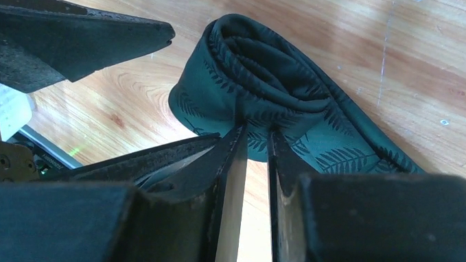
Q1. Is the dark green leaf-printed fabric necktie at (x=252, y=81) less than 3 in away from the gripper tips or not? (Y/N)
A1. Y

